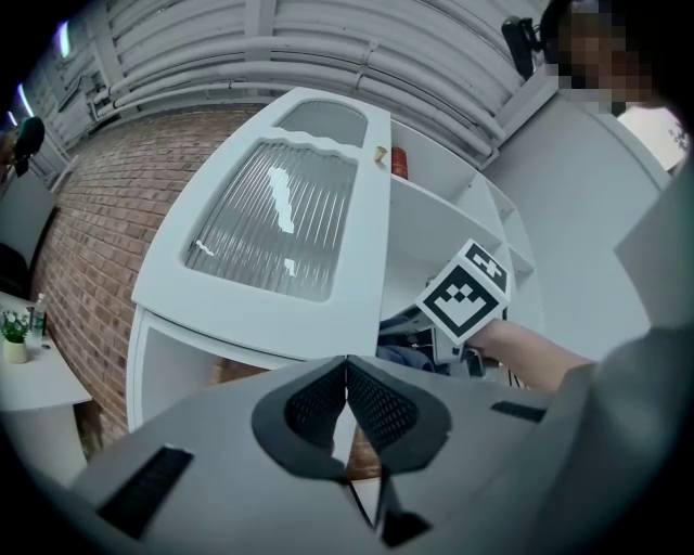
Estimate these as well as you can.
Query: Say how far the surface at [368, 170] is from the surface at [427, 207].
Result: 17 cm
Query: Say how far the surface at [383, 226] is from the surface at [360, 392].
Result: 19 cm
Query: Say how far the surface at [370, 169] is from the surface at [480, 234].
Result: 35 cm
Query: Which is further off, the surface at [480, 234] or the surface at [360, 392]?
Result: The surface at [480, 234]
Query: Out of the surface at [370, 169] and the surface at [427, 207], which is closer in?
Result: The surface at [370, 169]
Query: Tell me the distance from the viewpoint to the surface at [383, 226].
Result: 21 cm
